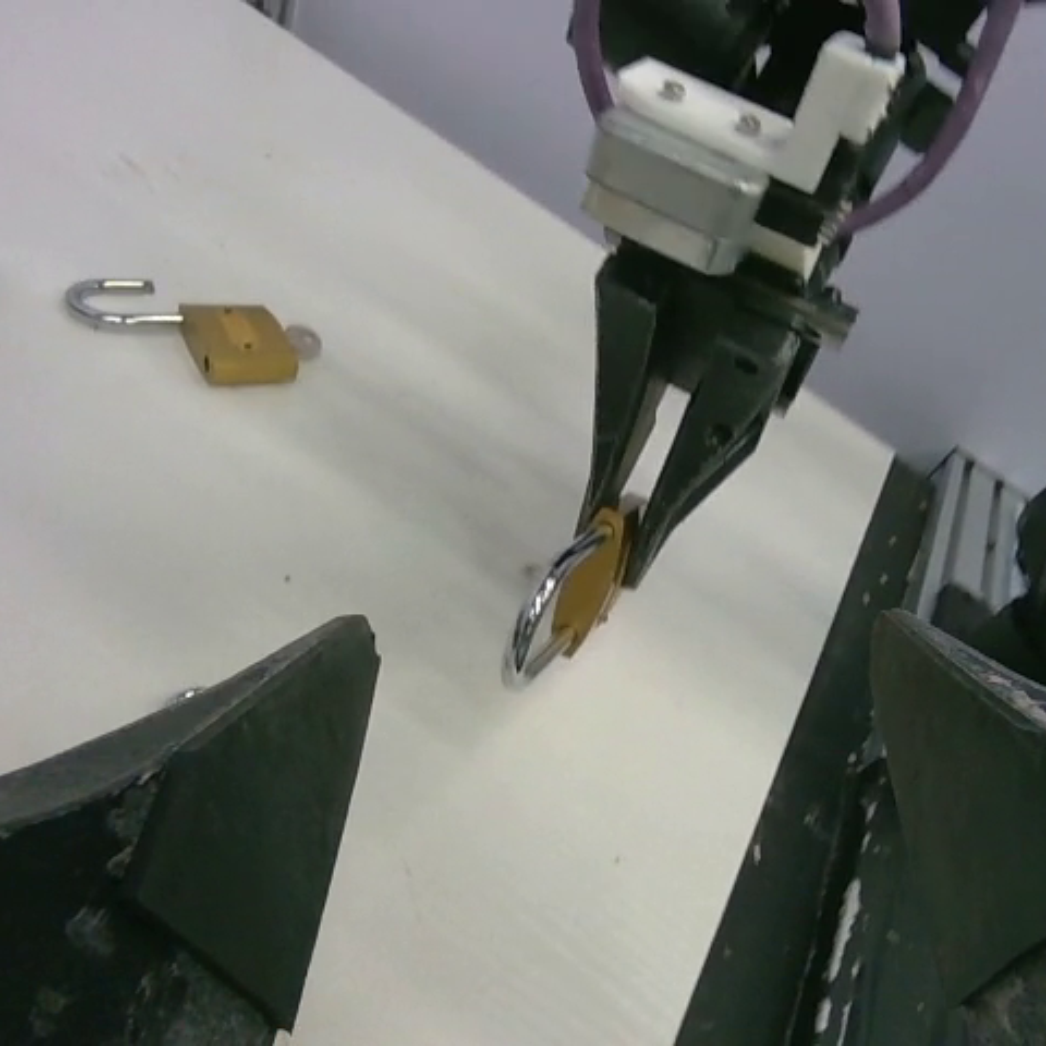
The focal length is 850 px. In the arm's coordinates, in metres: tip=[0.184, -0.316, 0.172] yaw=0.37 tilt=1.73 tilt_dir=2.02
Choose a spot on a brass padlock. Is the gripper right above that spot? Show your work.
Brass padlock: at (240, 347)
Spot straight below the gripper: (393, 985)
Gap right in the picture ≈ -0.129 m
Gap up in the picture ≈ 0.245 m
Picture right, in the arm's axes = (cos(yaw), sin(yaw)) = (cos(0.37), sin(0.37)) = (0.932, 0.362)
Picture up, in the arm's axes = (-sin(yaw), cos(yaw)) = (-0.362, 0.932)
Move = gap right · picture right + gap up · picture up = -0.129 · (0.932, 0.362) + 0.245 · (-0.362, 0.932) = (-0.209, 0.182) m
Goal = tip + move = (0.184, -0.316) + (-0.209, 0.182) = (-0.025, -0.134) m
Distance to move = √((-0.209)² + 0.182²) = 0.277 m
Lined up (within 0.02 m)? 0.277 ≥ 0.02, so no
